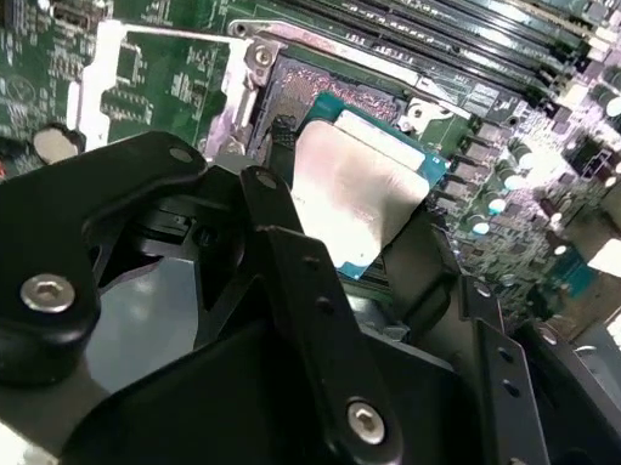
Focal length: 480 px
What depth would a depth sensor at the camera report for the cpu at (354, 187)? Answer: Roughly 5.8 inches from the viewpoint.
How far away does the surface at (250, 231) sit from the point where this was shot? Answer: That's 3.7 inches.
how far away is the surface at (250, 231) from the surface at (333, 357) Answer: That's roughly 1.4 inches.
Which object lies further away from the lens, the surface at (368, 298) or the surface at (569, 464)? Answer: Looks like the surface at (368, 298).
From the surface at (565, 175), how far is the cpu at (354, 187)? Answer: I'd say 5.4 inches.
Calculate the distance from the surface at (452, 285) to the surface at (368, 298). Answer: ~6.3 inches
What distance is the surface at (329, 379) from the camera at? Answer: Looks like 2.5 inches.
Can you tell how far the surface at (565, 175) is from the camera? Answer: Approximately 9.0 inches.
